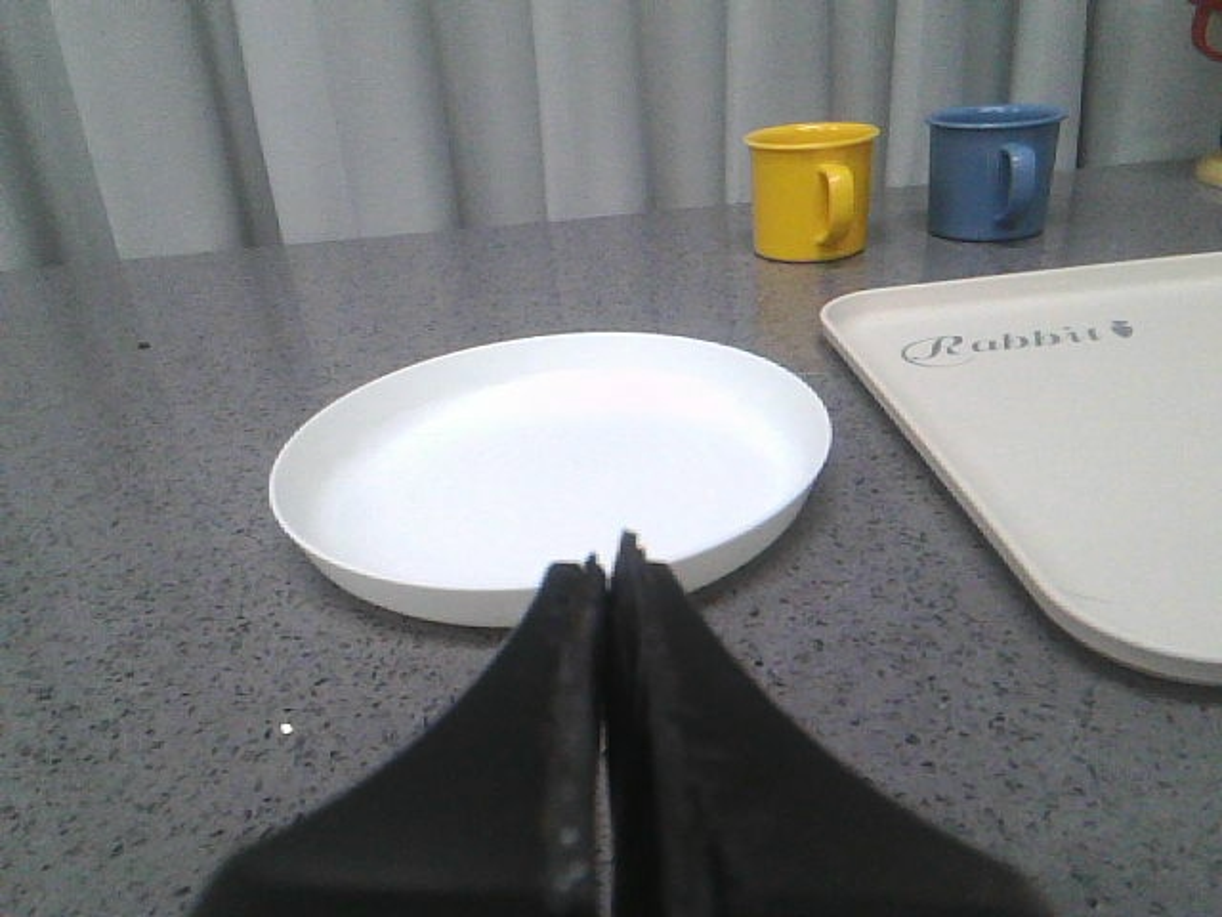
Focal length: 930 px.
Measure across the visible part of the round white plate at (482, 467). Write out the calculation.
Actual size ≈ 17.3 cm
Opposite edges: (284, 528), (827, 419)
Size in pixels = √((827 − 284)² + (528 − 419)²) = 554 px
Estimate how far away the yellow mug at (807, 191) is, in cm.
52.1
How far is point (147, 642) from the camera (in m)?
0.261
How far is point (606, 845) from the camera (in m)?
0.176
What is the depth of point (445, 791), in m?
0.066
